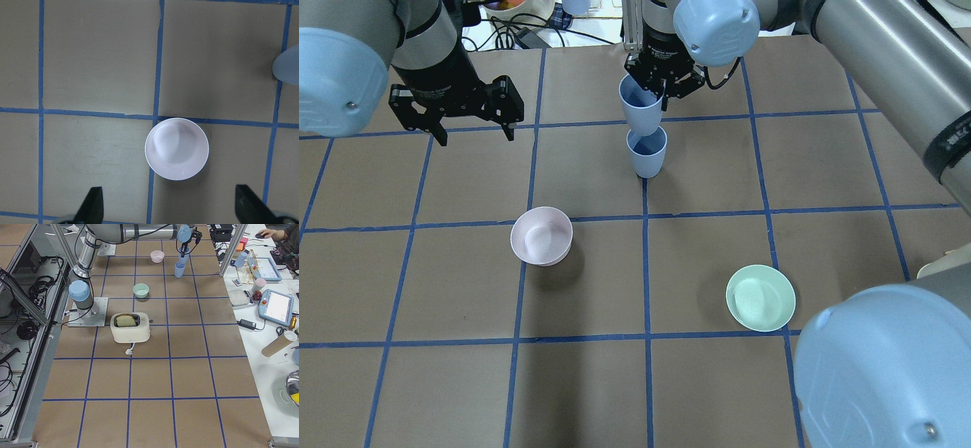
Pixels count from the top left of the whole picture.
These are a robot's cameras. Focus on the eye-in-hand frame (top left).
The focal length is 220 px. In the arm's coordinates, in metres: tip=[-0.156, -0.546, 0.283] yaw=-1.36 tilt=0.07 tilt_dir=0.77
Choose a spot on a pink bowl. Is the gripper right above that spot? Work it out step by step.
Pink bowl: at (176, 148)
Going straight down, the gripper lands at: (163, 133)
Gap right in the image ≈ 0.028 m
Gap up in the image ≈ -0.034 m
Image right, in the arm's axes = (cos(yaw), sin(yaw)) = (cos(-1.36), sin(-1.36)) = (0.209, -0.978)
Image up, in the arm's axes = (-sin(yaw), cos(yaw)) = (0.978, 0.209)
Move = gap right × image right + gap up × image up = 0.028 × (0.209, -0.978) + (-0.034) × (0.978, 0.209) = (-0.027, -0.034) m
New position = tip + move = (-0.156, -0.546) + (-0.027, -0.034) = (-0.183, -0.580) m
Distance to move = √((-0.027)² + (-0.034)²) = 0.043 m
Lined up (within 0.02 m)? 0.043 ≥ 0.02, so no
